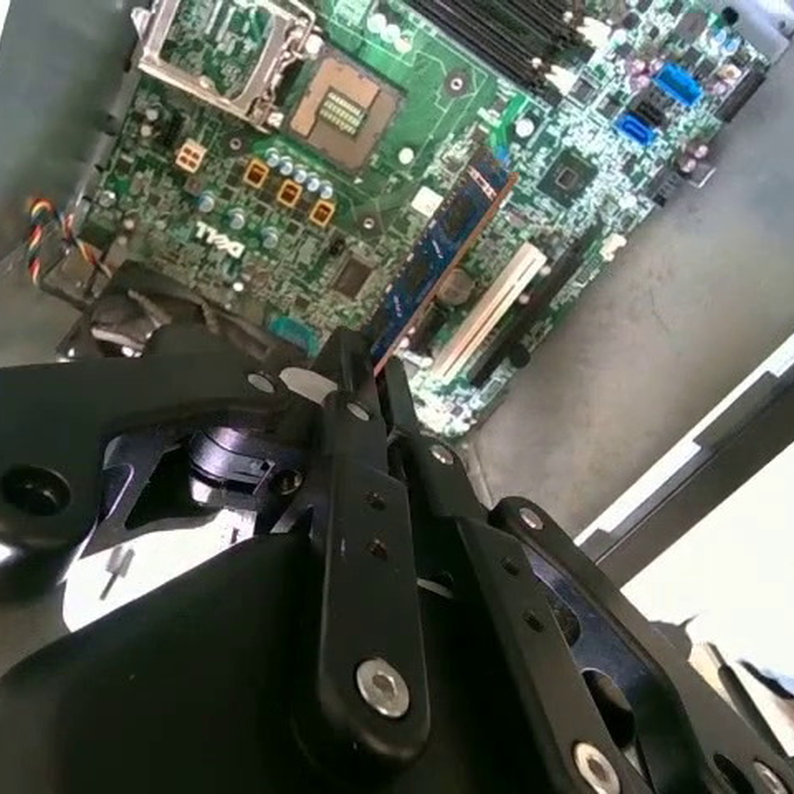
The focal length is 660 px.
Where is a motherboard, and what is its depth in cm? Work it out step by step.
Location: (417, 172)
Edge pixels: (85, 219), (642, 219)
Size in pixels = 642 - 85 = 557 px
Physical size: about 28.2 cm
Depth = focal length * physical size / size in pixels = 660 * 28.2 / 557 = 33.4 cm
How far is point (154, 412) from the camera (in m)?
0.095
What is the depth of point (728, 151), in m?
0.299
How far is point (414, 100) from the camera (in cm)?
30.1
